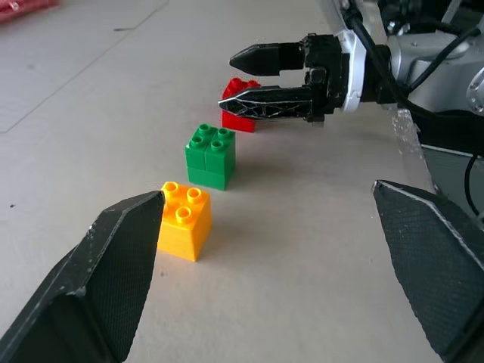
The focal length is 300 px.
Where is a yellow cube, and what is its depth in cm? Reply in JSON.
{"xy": [185, 228], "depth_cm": 17.4}
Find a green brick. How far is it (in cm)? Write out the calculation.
Pixel: (200, 140)
Edges: (192, 167), (205, 124)
Size in the image = √((205 − 192)² + (167 − 124)²) = 45 px
Real size ≈ 3.5 cm
Depth = focal length × real size ÷ size in the image = 300 × 3.5 ÷ 45 = 23.3 cm
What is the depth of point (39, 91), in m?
0.326
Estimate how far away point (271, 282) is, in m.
0.182
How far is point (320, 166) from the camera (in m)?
0.256
